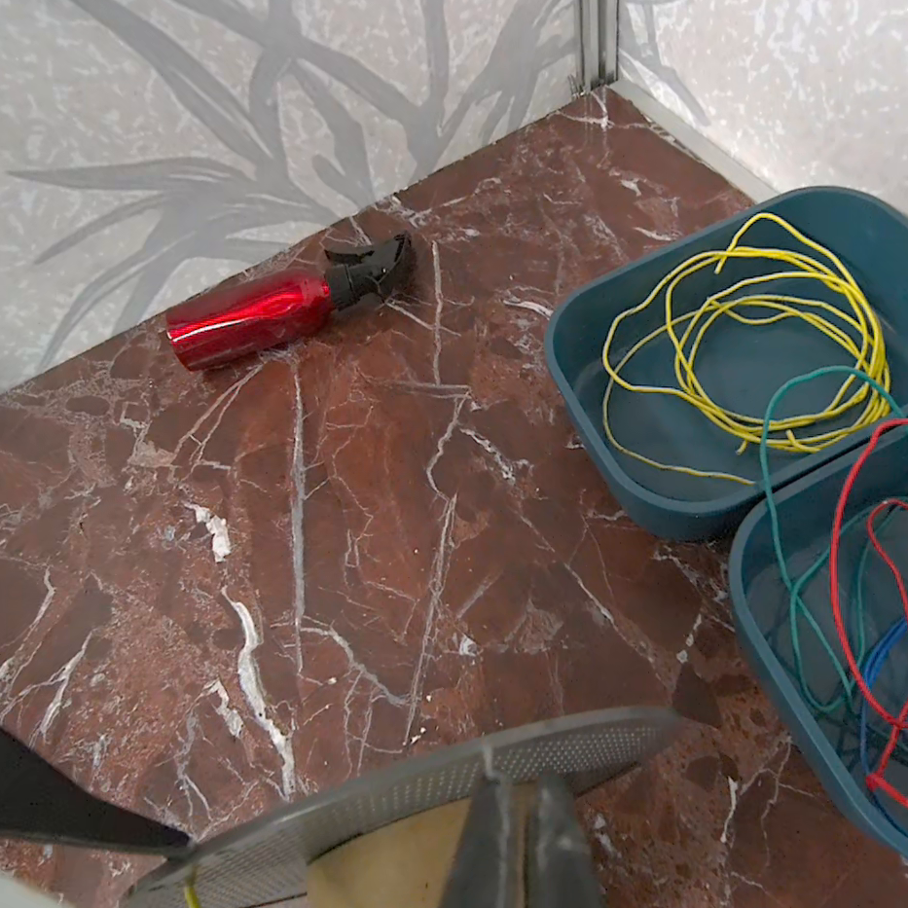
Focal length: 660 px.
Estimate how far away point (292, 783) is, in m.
0.352
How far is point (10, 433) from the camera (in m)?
0.506
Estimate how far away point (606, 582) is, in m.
0.387
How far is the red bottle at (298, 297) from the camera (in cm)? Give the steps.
Physical size ≈ 18.5 cm
Endpoints: (171, 342), (412, 259)
Size in the image = √((412 − 171)² + (342 − 259)²) = 255 px
Distance from the camera = focal length × physical size ÷ size in the image = 660 × 18.5 ÷ 255 = 47.9 cm
